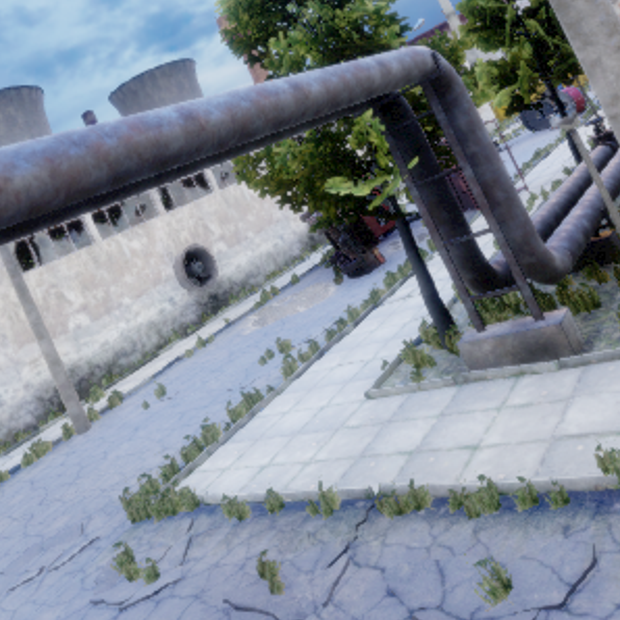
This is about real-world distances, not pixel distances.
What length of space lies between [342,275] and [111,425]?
10.3 meters

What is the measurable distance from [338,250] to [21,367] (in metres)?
14.5

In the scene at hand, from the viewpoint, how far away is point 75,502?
1485 centimetres

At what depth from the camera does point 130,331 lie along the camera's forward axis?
28.1 m

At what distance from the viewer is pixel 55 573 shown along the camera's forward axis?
1182cm

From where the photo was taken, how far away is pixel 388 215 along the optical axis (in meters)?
12.3

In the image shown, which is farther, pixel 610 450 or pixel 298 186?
pixel 298 186

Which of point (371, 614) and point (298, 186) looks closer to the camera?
point (371, 614)

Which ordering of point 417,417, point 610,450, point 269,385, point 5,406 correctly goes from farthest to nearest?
point 5,406, point 269,385, point 417,417, point 610,450

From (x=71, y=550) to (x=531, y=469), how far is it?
8101 mm

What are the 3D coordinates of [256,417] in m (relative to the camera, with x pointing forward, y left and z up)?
(14.97, 1.22, -2.15)

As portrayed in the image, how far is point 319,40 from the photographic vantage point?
11.8 m

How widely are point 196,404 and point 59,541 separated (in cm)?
567

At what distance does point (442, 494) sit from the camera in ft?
29.4

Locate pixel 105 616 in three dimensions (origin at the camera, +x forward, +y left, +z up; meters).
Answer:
(9.75, 2.83, -4.01)

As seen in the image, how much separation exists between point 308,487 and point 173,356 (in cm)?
1628

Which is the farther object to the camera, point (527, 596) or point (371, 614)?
point (371, 614)

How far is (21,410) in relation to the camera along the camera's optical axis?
2400cm

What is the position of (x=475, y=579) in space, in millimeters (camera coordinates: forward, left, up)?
(7307, -1513, -2464)

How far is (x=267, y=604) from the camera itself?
8231 mm

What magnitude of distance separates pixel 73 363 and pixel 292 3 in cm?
1765

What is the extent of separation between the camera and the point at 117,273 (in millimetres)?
28182

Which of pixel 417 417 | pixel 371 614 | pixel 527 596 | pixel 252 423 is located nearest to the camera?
pixel 527 596
